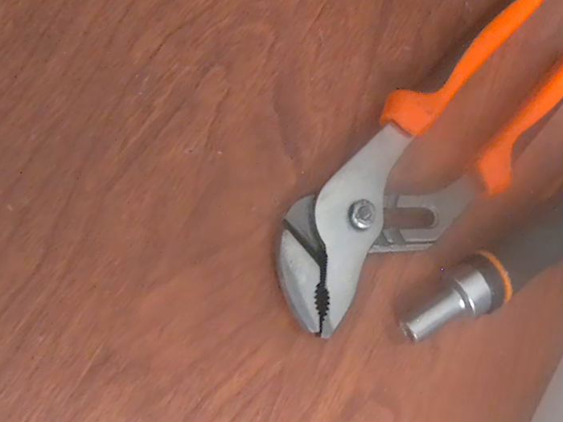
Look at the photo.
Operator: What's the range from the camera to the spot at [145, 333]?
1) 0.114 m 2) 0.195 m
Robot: 2
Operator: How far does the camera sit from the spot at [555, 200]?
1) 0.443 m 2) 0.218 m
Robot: 2
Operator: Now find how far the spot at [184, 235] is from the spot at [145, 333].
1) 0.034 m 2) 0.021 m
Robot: 1
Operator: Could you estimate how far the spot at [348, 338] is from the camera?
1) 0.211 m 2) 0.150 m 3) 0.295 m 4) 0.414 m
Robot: 1
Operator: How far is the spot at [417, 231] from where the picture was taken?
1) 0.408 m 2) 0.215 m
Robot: 2
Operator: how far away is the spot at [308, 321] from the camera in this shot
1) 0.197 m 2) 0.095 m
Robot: 1
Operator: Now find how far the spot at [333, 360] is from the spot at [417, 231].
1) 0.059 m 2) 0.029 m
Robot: 1
